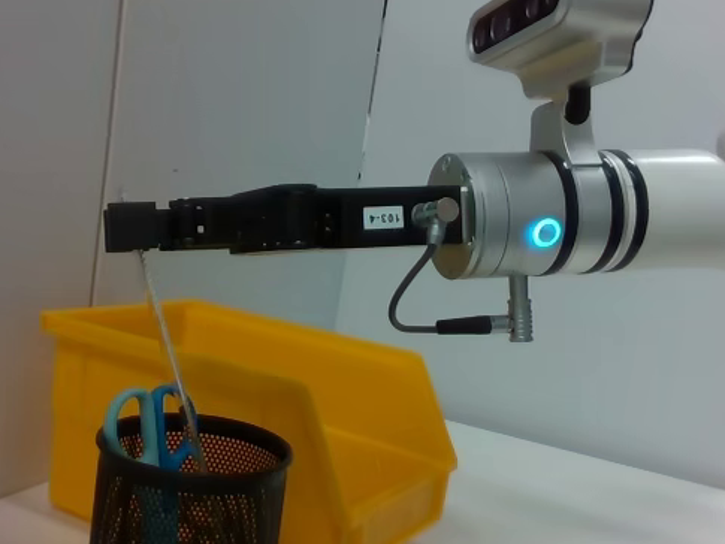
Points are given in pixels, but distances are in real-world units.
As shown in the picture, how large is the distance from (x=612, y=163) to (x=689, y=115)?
1.427ft

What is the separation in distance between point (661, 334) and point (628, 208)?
1.450 ft

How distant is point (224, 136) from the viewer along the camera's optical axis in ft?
2.308

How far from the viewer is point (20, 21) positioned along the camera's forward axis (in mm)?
502

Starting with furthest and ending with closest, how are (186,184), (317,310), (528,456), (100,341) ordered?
(317,310) → (528,456) → (186,184) → (100,341)

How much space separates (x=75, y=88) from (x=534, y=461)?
19.66 inches

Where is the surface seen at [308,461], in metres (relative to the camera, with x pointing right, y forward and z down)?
(-0.027, 0.445, 0.094)

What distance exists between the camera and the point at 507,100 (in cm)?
88.5

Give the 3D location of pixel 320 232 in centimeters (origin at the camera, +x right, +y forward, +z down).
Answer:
(-1.8, 39.7, -1.7)

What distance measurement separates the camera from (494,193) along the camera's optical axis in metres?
0.408

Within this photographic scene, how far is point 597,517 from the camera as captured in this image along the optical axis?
0.683 metres

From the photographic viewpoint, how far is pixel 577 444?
86.7cm

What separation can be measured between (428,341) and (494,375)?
2.92 inches

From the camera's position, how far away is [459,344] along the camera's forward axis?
35.81 inches

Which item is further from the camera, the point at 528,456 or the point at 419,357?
the point at 528,456

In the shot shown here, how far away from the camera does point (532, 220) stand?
413 millimetres

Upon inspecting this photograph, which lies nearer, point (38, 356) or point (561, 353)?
point (38, 356)

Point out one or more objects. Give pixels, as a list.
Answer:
- clear ruler (166, 341)
